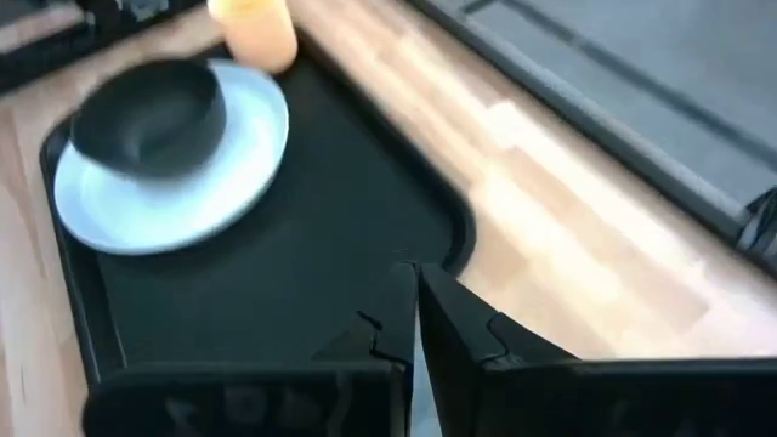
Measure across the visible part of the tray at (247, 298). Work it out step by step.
Actual size ≈ 35.4 cm
Opposite edges: (85, 367), (401, 136)
Size in the image = sqrt((401 - 85)^2 + (367 - 136)^2) = 391 px
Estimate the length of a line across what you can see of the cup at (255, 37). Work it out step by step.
Actual size ≈ 8.3 cm
Opposite edges: (223, 37), (295, 37)
Size in the image = 295 - 223 = 72 px
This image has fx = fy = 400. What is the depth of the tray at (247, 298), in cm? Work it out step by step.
Depth = focal length * actual size / size in the image = 400 * 35.4 / 391 = 36.2 cm
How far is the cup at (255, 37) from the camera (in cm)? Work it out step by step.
Depth = focal length * actual size / size in the image = 400 * 8.3 / 72 = 46.1 cm
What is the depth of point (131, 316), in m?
0.36
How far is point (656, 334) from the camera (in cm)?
30.8
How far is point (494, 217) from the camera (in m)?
0.37
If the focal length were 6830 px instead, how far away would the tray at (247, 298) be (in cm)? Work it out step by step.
Depth = focal length * actual size / size in the image = 6830 * 35.4 / 391 = 618.4 cm
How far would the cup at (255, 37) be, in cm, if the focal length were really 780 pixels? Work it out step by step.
Depth = focal length * actual size / size in the image = 780 * 8.3 / 72 = 89.9 cm
